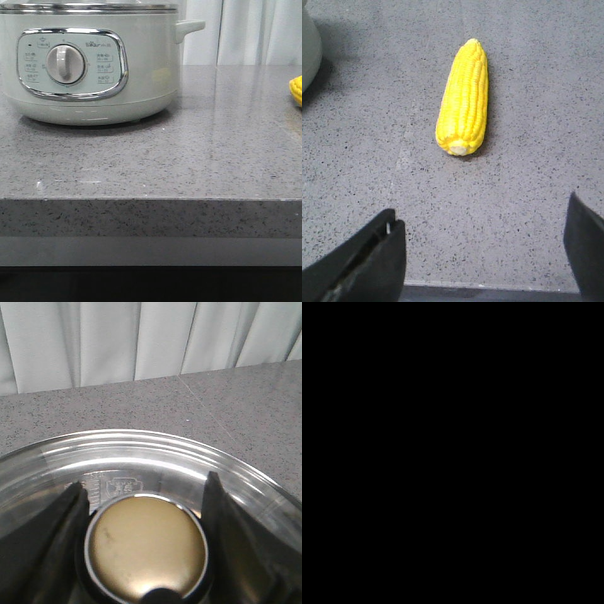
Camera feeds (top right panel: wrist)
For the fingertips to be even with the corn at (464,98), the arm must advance 22 cm.
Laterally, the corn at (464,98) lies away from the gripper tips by 2 cm left.
